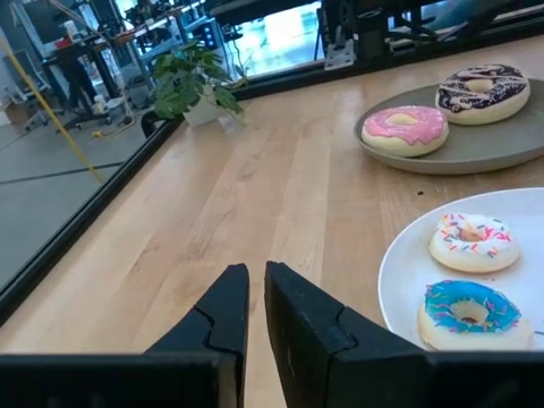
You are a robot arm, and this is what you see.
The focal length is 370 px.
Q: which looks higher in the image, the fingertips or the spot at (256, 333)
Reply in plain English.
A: In the image, the fingertips appear higher than the spot at (256, 333).
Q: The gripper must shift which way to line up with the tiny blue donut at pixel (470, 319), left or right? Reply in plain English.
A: Relative to the gripper, the tiny blue donut at pixel (470, 319) is on the right.
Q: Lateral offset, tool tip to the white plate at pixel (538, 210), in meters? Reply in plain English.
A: Lining my fingers up with the white plate at pixel (538, 210) takes a sideways move of 0.226 m to the right.
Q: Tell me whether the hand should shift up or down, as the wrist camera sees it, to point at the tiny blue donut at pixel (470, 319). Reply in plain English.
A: To line up on the tiny blue donut at pixel (470, 319), the camera view shows the gripper should go down.
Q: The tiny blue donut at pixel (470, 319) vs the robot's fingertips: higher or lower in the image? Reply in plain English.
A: In the image, the tiny blue donut at pixel (470, 319) appears lower than the robot's fingertips.
